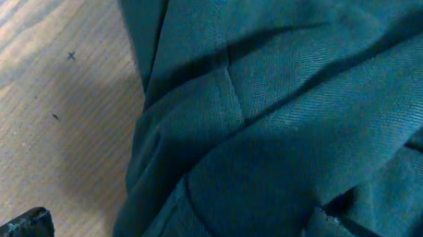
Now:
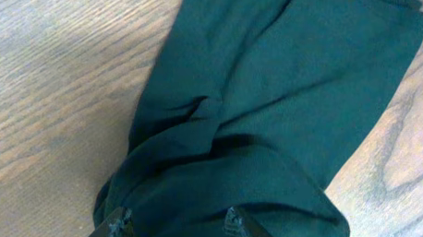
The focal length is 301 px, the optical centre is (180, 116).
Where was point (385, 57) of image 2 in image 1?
out of view
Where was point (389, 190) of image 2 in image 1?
out of view
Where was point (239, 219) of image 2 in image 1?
on the gripper
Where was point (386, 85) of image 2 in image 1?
out of view
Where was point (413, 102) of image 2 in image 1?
out of view
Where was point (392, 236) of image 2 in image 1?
out of view
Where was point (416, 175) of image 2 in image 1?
out of view
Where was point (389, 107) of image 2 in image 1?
out of view
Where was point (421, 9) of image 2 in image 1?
out of view
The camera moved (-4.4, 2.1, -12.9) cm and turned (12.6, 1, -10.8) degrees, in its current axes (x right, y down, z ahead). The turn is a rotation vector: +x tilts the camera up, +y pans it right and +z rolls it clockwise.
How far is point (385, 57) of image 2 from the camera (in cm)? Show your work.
Same point in image 1: out of view, so can't triangulate
Depth by eye ~ 30.0 cm
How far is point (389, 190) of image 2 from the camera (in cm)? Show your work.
Same point in image 1: out of view, so can't triangulate
Depth by eye ~ 26.3 cm
